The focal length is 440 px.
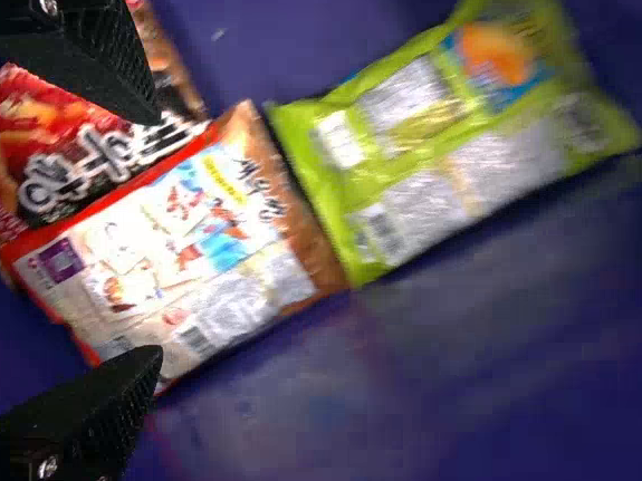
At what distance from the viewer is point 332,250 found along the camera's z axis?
0.37 meters

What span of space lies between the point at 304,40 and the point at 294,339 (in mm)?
247

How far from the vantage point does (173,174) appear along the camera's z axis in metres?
0.31

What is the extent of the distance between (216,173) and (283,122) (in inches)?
2.72

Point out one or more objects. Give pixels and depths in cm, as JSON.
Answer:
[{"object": "red-brown bag", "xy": [64, 157], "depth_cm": 33.2}, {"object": "white-and-red snack bag", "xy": [198, 247], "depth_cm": 32.9}, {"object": "green bag", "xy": [453, 135], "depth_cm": 32.3}]

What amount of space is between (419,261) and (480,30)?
184 millimetres

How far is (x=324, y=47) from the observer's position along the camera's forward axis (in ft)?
1.21

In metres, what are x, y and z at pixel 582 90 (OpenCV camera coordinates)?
(0.206, -0.118, 0.334)

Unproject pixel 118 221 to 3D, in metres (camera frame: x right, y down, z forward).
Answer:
(-0.143, -0.014, 0.315)

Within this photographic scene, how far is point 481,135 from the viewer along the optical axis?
324 millimetres

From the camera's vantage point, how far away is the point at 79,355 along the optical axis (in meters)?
0.36

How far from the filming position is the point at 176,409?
33.1 centimetres

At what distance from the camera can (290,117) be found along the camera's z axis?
0.34 m

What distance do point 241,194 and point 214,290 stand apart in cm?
7.8

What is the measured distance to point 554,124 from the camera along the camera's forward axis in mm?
330
